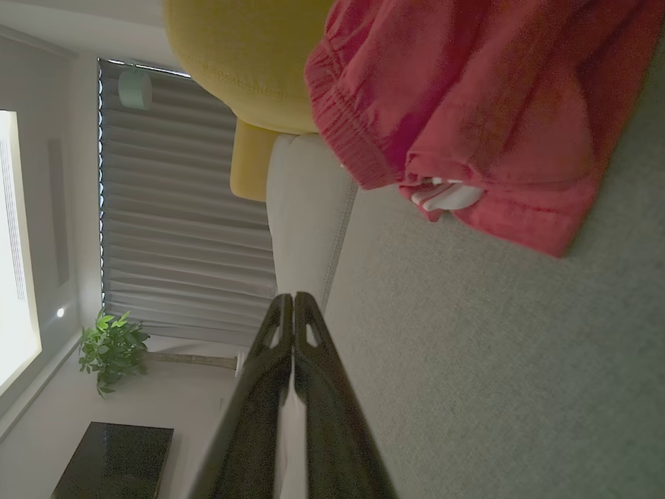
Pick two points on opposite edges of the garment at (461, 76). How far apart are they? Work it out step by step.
Actual size ≈ 13.0 cm
Edge pixels: (326, 29), (621, 132)
Apparent size = √((621 - 326)² + (132 - 29)²) = 312 px
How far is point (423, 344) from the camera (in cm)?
22.0
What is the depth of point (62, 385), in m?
3.388
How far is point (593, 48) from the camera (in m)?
0.111
